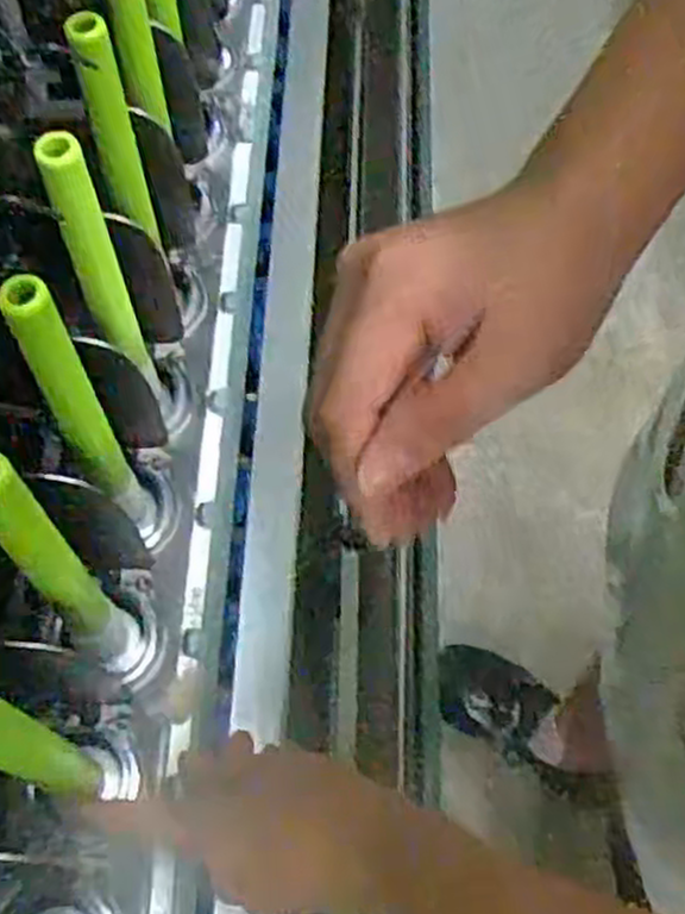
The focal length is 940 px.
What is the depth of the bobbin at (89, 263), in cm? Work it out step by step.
Opposite edges: (65, 131), (156, 395)
Physical span: about 13.0 cm
Span in pixels = sqrt((156 - 65)^2 + (395 - 131)^2) = 279 px
Distance = focal length * physical span / span in pixels = 940 * 13.0 / 279 = 43.8 cm
